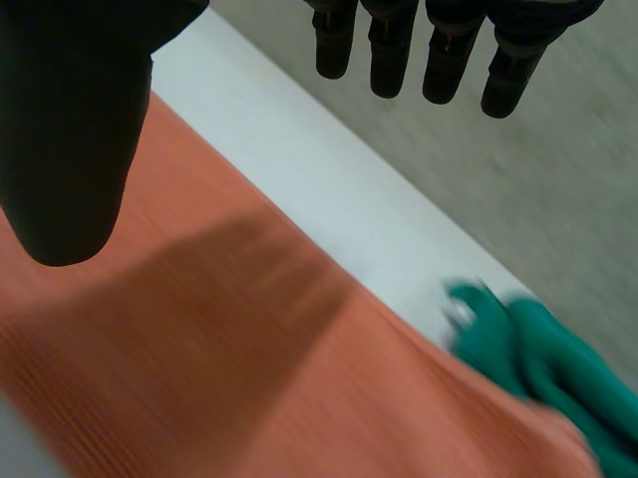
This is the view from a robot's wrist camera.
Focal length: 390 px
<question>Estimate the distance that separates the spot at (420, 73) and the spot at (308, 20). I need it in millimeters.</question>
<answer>about 204 mm</answer>
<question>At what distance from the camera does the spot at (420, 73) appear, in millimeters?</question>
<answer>about 612 mm</answer>
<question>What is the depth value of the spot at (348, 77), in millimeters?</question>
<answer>about 653 mm</answer>
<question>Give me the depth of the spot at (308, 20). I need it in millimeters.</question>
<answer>about 642 mm</answer>
